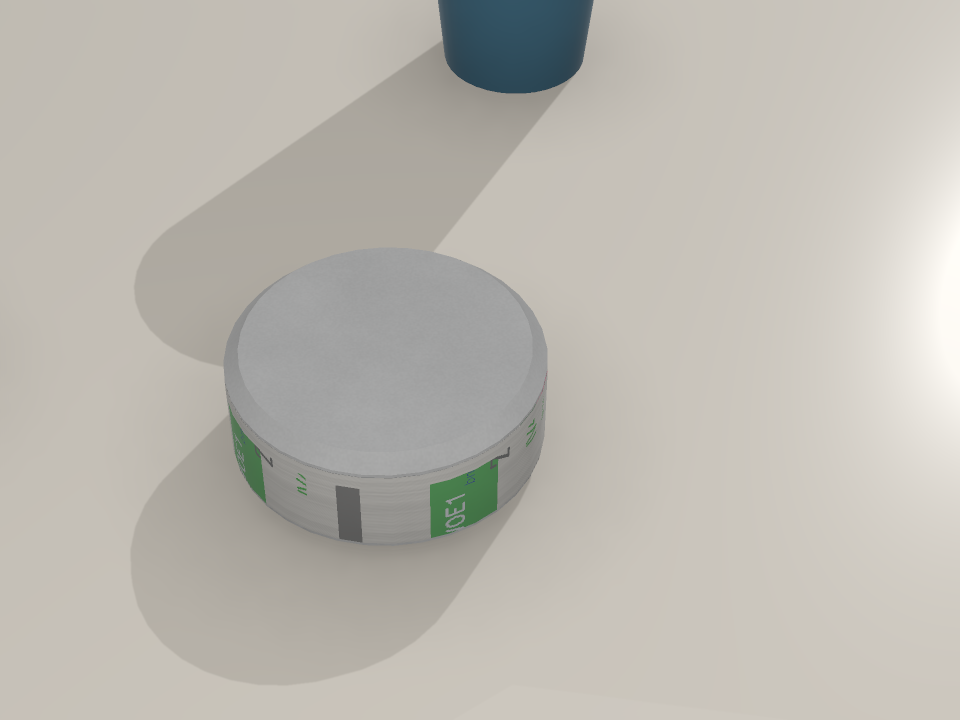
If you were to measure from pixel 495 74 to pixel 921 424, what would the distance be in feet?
0.637

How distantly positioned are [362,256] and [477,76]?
13.5 centimetres

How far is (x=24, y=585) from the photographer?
1.449 ft

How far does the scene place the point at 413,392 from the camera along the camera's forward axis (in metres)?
0.443

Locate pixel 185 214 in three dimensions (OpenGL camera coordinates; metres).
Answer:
(-0.092, 0.046, -0.547)

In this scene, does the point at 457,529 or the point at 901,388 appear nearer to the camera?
the point at 457,529

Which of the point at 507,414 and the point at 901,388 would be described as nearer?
the point at 507,414

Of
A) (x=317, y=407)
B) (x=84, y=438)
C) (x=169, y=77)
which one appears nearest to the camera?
(x=317, y=407)

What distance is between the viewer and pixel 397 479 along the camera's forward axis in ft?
1.408

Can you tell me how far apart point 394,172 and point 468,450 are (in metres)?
0.156

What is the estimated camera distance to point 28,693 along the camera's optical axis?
41.8 centimetres

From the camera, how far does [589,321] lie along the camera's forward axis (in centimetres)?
51.3

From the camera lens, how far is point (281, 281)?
0.472 meters

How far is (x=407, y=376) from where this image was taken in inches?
17.59

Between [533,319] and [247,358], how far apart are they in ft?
0.251

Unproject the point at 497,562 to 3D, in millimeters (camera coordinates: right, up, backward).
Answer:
(4, -52, -448)

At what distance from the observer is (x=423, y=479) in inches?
16.96

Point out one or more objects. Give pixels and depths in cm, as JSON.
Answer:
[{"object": "can", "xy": [386, 395], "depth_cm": 44.2}]
